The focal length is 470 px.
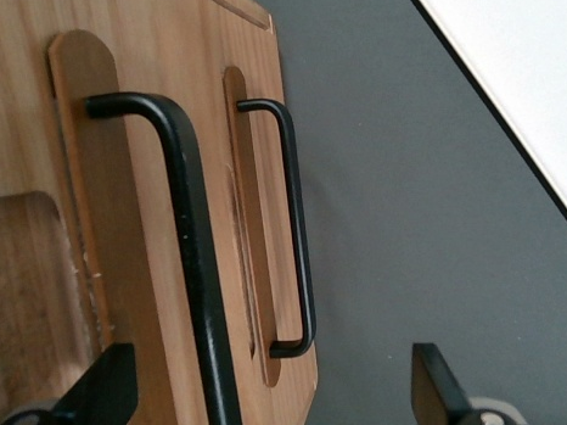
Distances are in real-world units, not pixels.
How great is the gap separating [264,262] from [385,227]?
0.473 ft

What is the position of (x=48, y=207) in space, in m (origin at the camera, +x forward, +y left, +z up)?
(0.134, 0.066, 0.001)

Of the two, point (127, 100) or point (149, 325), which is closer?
point (127, 100)

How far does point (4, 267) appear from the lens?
0.391ft

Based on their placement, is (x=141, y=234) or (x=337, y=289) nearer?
(x=141, y=234)

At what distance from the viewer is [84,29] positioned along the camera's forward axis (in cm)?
14.6

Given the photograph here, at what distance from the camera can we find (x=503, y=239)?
0.387 meters

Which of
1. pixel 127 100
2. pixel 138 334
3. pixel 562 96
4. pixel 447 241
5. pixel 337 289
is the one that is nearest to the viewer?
pixel 127 100

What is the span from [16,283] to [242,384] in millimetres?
167

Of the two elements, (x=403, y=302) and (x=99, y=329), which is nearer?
(x=99, y=329)

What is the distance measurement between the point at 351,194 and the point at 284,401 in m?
0.178

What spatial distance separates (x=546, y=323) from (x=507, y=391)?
7.2cm

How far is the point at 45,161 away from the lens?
13.1cm

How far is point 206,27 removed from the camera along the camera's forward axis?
0.251 meters

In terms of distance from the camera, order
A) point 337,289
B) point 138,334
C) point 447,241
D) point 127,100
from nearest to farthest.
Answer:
point 127,100 → point 138,334 → point 447,241 → point 337,289

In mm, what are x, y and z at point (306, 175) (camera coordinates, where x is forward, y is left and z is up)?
(421, -20, 33)

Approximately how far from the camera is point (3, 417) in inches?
4.59

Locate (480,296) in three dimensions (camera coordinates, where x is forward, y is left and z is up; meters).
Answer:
(0.403, -0.170, -0.073)

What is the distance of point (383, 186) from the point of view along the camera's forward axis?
40.4 cm

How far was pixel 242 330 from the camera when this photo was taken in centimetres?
26.9

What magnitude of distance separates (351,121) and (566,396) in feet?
0.990

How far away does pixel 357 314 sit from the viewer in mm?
436

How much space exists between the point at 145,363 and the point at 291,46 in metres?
0.310
